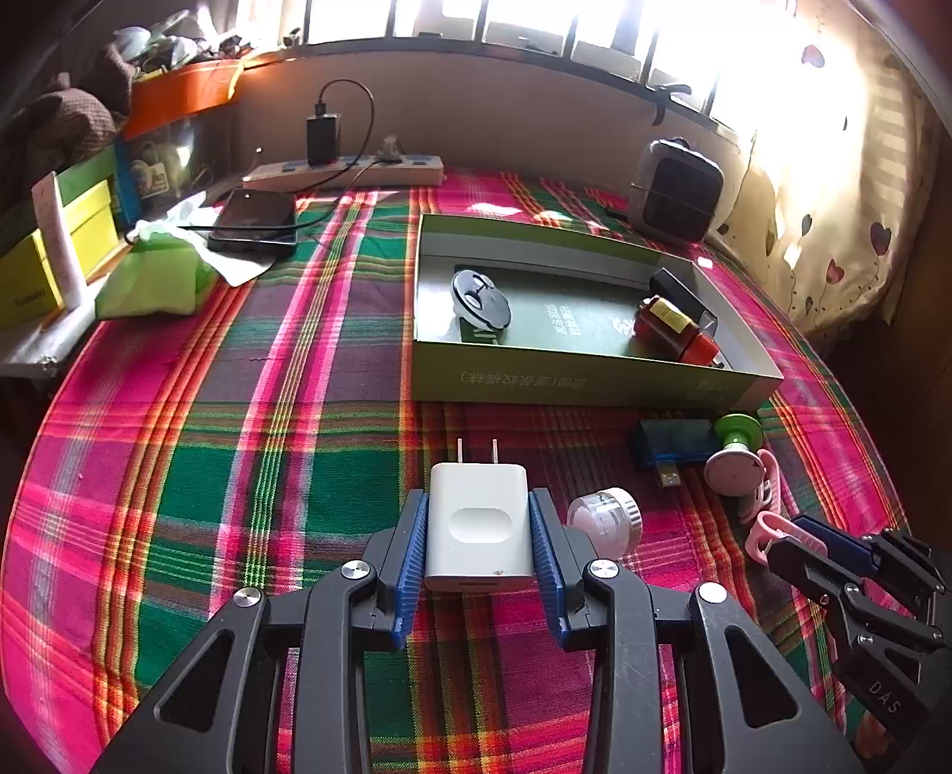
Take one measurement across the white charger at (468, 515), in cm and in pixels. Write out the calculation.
Physical size ~ 3.0 cm
Edge pixels: (428, 515), (528, 517)
Size in the image = sqrt((528 - 428)**2 + (517 - 515)**2) = 100 px
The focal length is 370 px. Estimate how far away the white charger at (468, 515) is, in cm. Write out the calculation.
Depth = focal length * physical size / size in the image = 370 * 3.0 / 100 = 11.1 cm
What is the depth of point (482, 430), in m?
0.165
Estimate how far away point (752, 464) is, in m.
0.138
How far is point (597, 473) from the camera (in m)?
0.159
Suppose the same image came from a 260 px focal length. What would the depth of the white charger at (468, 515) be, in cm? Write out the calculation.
Depth = focal length * physical size / size in the image = 260 * 3.0 / 100 = 7.8 cm
